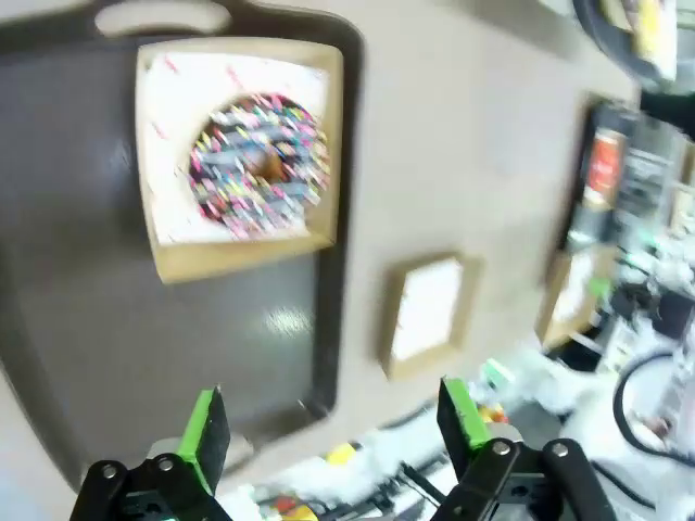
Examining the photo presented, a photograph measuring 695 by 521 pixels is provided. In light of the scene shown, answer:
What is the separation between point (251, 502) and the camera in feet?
1.926

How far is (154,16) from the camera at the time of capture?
0.194 metres

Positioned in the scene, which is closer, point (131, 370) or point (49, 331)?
point (49, 331)

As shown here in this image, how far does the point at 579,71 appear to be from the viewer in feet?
1.682

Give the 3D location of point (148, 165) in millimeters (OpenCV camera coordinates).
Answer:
(-117, -63, 215)

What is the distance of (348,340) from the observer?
42.0 cm

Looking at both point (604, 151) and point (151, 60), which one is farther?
point (604, 151)

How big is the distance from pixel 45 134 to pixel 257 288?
20.4 centimetres

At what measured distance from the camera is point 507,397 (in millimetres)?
992

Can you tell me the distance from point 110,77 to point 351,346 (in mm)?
346

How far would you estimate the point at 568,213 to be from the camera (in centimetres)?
66.0

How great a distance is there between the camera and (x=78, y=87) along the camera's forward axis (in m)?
0.186

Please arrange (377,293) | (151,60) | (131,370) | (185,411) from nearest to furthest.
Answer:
(151,60), (131,370), (185,411), (377,293)

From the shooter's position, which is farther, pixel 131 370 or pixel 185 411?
pixel 185 411

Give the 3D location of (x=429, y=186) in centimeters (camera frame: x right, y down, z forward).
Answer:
(9.4, -8.7, 40.3)

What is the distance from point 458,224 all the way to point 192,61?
35.0cm

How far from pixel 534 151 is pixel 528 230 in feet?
0.433

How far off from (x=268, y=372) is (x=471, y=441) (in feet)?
0.964

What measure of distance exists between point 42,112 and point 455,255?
0.446m

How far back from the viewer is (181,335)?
0.295 meters

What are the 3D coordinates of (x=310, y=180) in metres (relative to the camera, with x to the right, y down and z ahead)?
(-0.021, -0.059, 0.261)

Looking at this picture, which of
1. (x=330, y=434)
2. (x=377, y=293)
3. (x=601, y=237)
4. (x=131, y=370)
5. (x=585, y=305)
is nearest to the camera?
(x=131, y=370)

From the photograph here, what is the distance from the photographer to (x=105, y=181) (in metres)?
0.221
